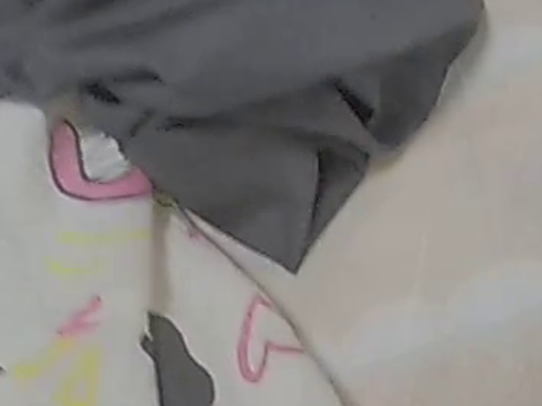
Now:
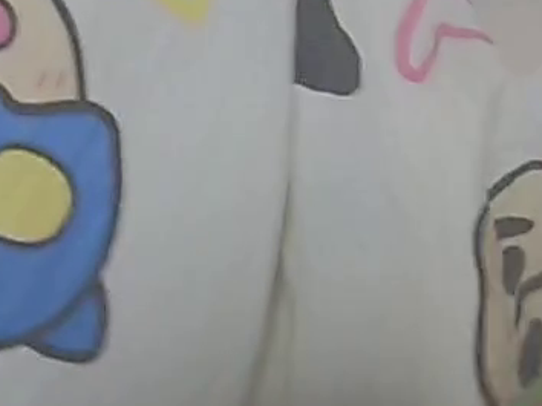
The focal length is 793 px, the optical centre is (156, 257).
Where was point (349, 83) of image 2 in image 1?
[206, 405]
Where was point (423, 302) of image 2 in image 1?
out of view
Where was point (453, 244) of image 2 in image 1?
out of view
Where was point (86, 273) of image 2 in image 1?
out of view
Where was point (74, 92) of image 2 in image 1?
out of view
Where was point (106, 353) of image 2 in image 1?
out of view
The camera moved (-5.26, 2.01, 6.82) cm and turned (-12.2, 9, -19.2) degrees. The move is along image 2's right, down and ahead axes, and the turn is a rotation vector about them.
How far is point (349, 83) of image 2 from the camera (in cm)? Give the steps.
In image 1: (206, 405)
Lens distortion: too large to triangulate
Depth by eye ≈ 11.9 cm
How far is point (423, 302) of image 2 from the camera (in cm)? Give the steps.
In image 1: out of view, so can't triangulate
Depth by eye ≈ 11.4 cm
